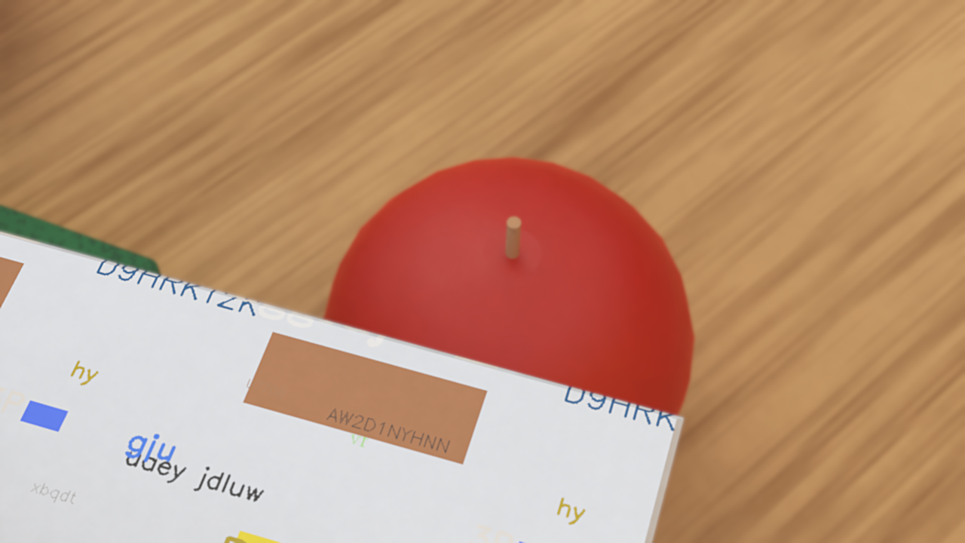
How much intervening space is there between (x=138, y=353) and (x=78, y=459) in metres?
0.014

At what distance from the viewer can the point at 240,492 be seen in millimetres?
171

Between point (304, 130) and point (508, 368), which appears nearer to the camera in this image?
point (508, 368)

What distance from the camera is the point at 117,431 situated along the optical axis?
175 mm

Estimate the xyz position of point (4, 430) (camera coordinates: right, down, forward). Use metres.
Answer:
(-0.054, 0.018, 0.175)

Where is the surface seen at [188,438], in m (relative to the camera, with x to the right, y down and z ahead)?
(-0.033, 0.019, 0.175)

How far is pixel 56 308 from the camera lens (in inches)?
7.21

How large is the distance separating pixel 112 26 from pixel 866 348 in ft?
0.667

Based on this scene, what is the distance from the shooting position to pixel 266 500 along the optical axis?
0.561 feet

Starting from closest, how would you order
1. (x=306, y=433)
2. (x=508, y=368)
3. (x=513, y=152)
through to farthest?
(x=306, y=433) < (x=508, y=368) < (x=513, y=152)

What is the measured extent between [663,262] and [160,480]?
143 millimetres

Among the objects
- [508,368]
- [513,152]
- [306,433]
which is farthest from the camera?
[513,152]

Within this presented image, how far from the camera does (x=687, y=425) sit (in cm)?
33.8

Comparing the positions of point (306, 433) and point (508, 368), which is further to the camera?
point (508, 368)

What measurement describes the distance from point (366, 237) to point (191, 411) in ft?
0.402

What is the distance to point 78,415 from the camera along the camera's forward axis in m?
0.176

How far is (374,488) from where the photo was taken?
0.172m

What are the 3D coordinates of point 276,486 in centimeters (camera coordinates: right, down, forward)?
(-2.3, 2.4, 17.2)

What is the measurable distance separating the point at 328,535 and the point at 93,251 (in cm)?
17.4

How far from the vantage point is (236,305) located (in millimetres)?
184

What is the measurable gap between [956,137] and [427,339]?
16.9 cm

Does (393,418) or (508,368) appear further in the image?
(508,368)

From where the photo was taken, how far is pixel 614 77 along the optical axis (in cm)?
38.7
